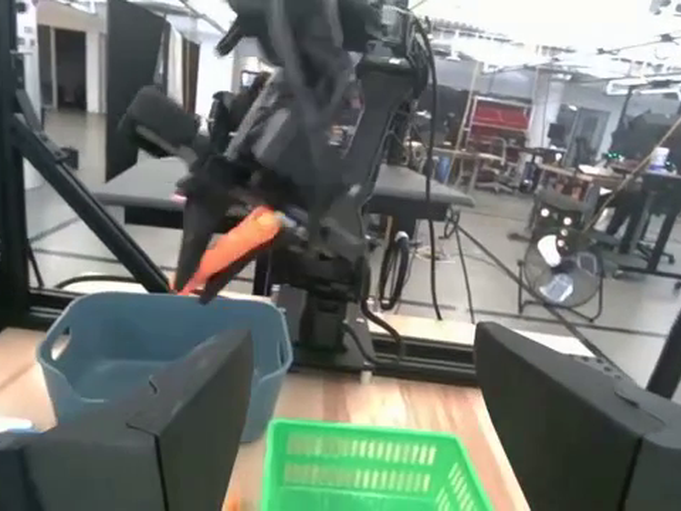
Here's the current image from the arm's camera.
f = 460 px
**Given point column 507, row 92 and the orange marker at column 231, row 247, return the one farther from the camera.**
Point column 507, row 92.

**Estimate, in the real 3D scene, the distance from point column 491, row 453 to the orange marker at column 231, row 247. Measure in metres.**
About 0.317m.

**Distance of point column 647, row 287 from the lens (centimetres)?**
About 397.0cm.

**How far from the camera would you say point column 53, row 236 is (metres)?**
About 2.813m.

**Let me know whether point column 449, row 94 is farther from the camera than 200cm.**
Yep.

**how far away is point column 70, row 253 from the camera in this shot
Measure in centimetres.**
About 259.5cm.

